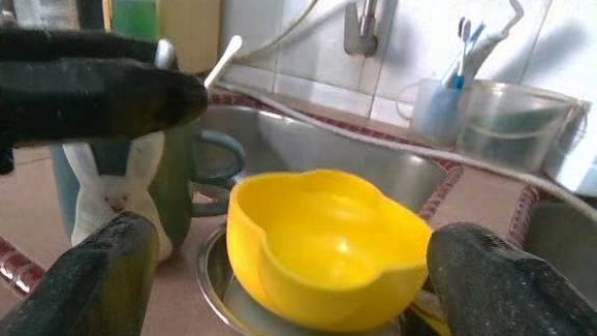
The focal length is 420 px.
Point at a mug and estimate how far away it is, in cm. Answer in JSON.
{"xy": [146, 176], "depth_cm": 21.8}
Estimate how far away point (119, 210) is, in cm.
22.3
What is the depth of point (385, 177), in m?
0.60
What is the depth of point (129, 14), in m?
0.56
